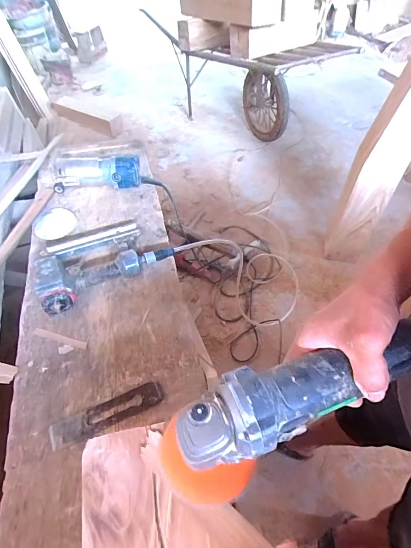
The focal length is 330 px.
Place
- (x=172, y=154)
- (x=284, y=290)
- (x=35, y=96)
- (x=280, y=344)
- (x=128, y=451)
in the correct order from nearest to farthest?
(x=128, y=451)
(x=280, y=344)
(x=284, y=290)
(x=172, y=154)
(x=35, y=96)

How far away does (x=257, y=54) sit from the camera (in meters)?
1.59

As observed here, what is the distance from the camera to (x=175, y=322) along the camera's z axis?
0.63m

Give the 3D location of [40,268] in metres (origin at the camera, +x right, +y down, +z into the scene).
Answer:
(-0.309, -0.010, 0.617)

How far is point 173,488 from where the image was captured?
0.33 metres

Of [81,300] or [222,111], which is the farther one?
[222,111]

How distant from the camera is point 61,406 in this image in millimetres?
520

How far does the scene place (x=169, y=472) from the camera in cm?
33.5

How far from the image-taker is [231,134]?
2.27 meters

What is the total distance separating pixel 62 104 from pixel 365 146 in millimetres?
1981

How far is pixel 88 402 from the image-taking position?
53.0cm

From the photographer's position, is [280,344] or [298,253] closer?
[280,344]

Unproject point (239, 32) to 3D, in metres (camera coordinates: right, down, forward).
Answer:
(0.160, -1.132, 1.541)

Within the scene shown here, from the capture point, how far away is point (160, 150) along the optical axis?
208.9cm

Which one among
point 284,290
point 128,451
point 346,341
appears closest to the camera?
point 346,341

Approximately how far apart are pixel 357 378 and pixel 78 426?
41.5 centimetres

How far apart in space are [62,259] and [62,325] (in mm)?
150

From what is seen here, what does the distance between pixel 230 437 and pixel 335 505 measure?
1.00 m

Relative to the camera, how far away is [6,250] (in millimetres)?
707

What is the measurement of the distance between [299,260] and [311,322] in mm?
1408

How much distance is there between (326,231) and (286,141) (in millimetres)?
759

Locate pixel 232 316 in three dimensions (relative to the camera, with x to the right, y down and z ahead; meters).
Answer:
(0.119, 0.187, 1.459)

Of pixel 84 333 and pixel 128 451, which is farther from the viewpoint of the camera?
pixel 84 333
